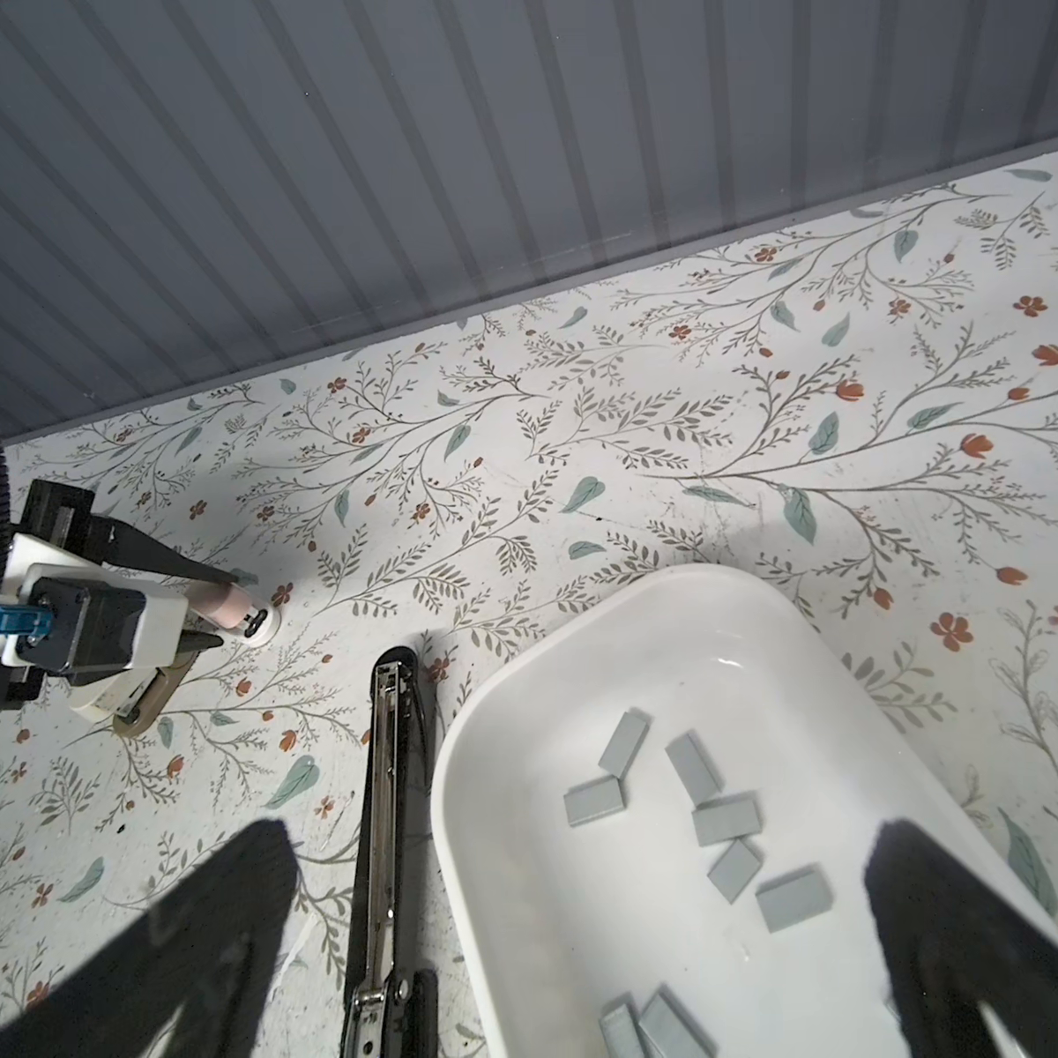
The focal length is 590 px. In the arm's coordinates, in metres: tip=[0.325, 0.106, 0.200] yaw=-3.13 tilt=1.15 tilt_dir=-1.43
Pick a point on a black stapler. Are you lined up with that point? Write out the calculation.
Black stapler: at (383, 778)
Going straight down, the gripper lands at: (705, 944)
Gap right in the picture: about -0.142 m
Gap up in the picture: about 0.065 m
Picture right, in the arm's axes = (cos(yaw), sin(yaw)) = (cos(-3.13), sin(-3.13)) = (-1.000, -0.012)
Picture up, in the arm's axes = (-sin(yaw), cos(yaw)) = (0.012, -1.000)
Move = gap right * picture right + gap up * picture up = -0.142 * (-1.000, -0.012) + 0.065 * (0.012, -1.000) = (0.143, -0.063) m
Goal = tip + move = (0.325, 0.106) + (0.143, -0.063) = (0.468, 0.043) m
Length of the move = sqrt(0.143^2 + (-0.063)^2) = 0.156 m
Lined up (within 0.02 m)? 0.156 >= 0.02, so no
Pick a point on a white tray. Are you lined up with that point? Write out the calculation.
White tray: at (500, 825)
Going straight down, the gripper lands at: (705, 944)
Gap right in the picture: about -0.079 m
Gap up in the picture: about 0.041 m
Picture right, in the arm's axes = (cos(yaw), sin(yaw)) = (cos(-3.13), sin(-3.13)) = (-1.000, -0.012)
Picture up, in the arm's axes = (-sin(yaw), cos(yaw)) = (0.012, -1.000)
Move = gap right * picture right + gap up * picture up = -0.079 * (-1.000, -0.012) + 0.041 * (0.012, -1.000) = (0.079, -0.040) m
Goal = tip + move = (0.325, 0.106) + (0.079, -0.040) = (0.404, 0.066) m
Length of the move = sqrt(0.079^2 + (-0.040)^2) = 0.089 m
Lined up (within 0.02 m)? 0.089 >= 0.02, so no
